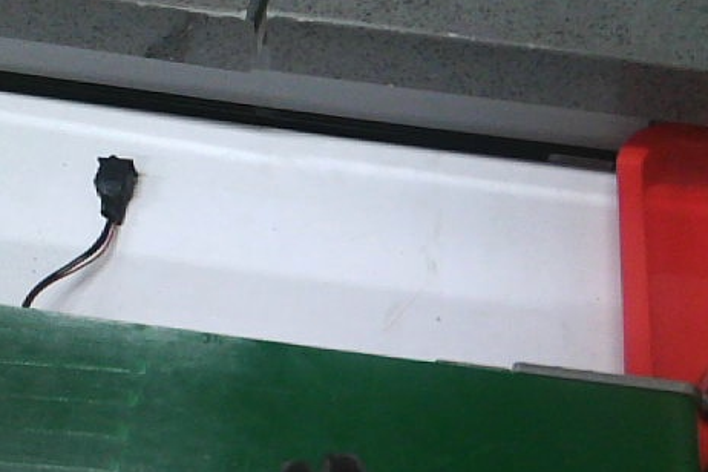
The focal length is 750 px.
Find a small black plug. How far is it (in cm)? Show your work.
Location: (114, 181)
Endpoints: (96, 186), (131, 194)
Size in pixels = √((131 − 96)² + (194 − 186)²) = 36 px
True size ≈ 2.0 cm
Distance = focal length × true size / size in pixels = 750 × 2.0 / 36 = 41.7 cm
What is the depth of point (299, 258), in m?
0.428
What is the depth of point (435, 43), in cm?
37.9
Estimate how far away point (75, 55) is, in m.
0.449
